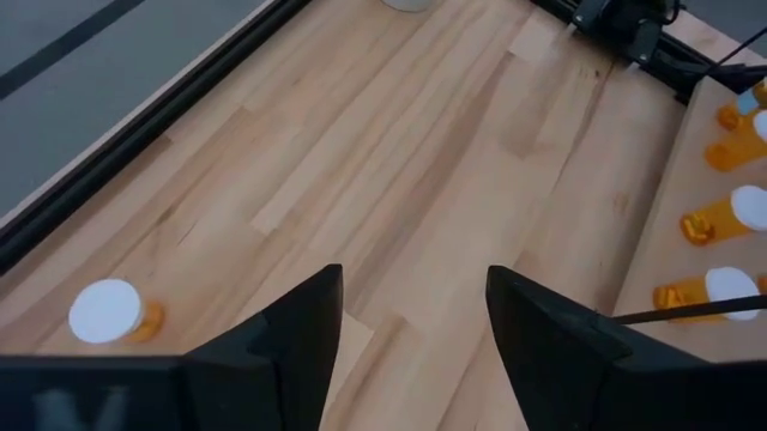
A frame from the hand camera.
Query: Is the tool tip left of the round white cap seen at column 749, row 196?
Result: yes
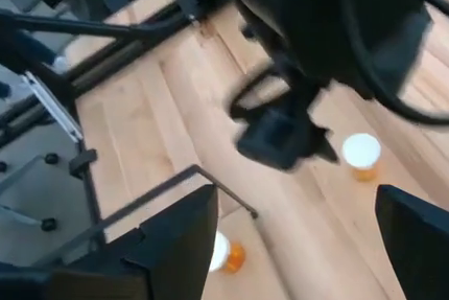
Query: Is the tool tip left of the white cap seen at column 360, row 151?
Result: yes
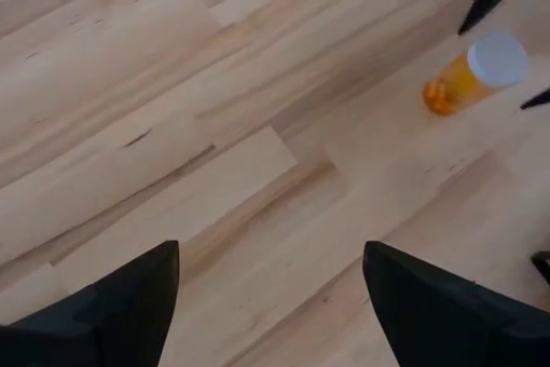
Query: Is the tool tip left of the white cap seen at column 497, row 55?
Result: yes
